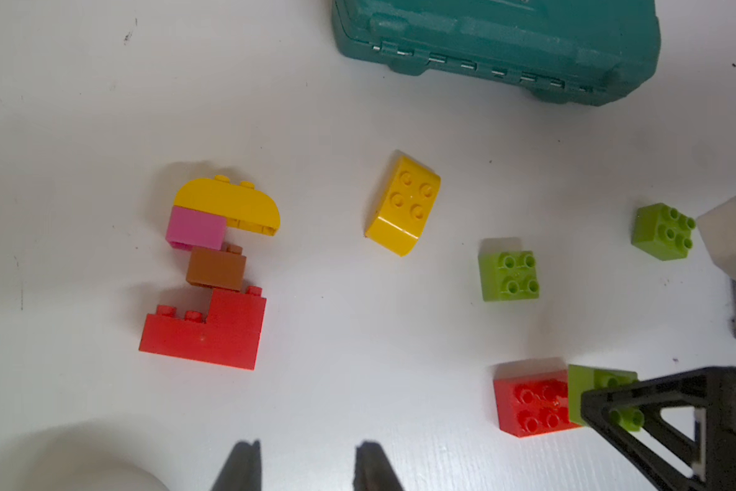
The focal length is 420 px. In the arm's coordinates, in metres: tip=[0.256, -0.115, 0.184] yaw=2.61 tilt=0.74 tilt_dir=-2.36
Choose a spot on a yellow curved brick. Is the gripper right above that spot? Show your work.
Yellow curved brick: at (217, 197)
Going straight down, the gripper lands at: (247, 385)
Offset right in the image ≈ -0.023 m
Offset up in the image ≈ 0.102 m
Image right, in the arm's axes = (cos(yaw), sin(yaw)) = (cos(2.61), sin(2.61)) = (-0.862, 0.507)
Image up, in the arm's axes = (-sin(yaw), cos(yaw)) = (-0.507, -0.862)
Move = offset right × image right + offset up × image up = -0.023 × (-0.862, 0.507) + 0.102 × (-0.507, -0.862) = (-0.032, -0.100) m
Goal = tip + move = (0.256, -0.115) + (-0.032, -0.100) = (0.224, -0.215) m
Length of the move = √((-0.032)² + (-0.100)²) = 0.105 m
Lined up (within 0.02 m)? 0.105 ≥ 0.02, so no
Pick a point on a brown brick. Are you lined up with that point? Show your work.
Brown brick: at (217, 267)
Going straight down, the gripper lands at: (247, 385)
Offset right in the image ≈ -0.021 m
Offset up in the image ≈ 0.064 m
Image right, in the arm's axes = (cos(yaw), sin(yaw)) = (cos(2.61), sin(2.61)) = (-0.862, 0.507)
Image up, in the arm's axes = (-sin(yaw), cos(yaw)) = (-0.507, -0.862)
Move = offset right × image right + offset up × image up = -0.021 × (-0.862, 0.507) + 0.064 × (-0.507, -0.862) = (-0.014, -0.066) m
Goal = tip + move = (0.256, -0.115) + (-0.014, -0.066) = (0.242, -0.181) m
Length of the move = √((-0.014)² + (-0.066)²) = 0.067 m
Lined up (within 0.02 m)? 0.067 ≥ 0.02, so no
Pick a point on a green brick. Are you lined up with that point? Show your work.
Green brick: at (664, 228)
Going straight down, the gripper lands at: (247, 385)
Offset right in the image ≈ 0.305 m
Offset up in the image ≈ 0.102 m
Image right, in the arm's axes = (cos(yaw), sin(yaw)) = (cos(2.61), sin(2.61)) = (-0.862, 0.507)
Image up, in the arm's axes = (-sin(yaw), cos(yaw)) = (-0.507, -0.862)
Move = offset right × image right + offset up × image up = 0.305 × (-0.862, 0.507) + 0.102 × (-0.507, -0.862) = (-0.315, 0.067) m
Goal = tip + move = (0.256, -0.115) + (-0.315, 0.067) = (-0.059, -0.048) m
Length of the move = √((-0.315)² + 0.067²) = 0.322 m
Lined up (within 0.02 m)? 0.322 ≥ 0.02, so no
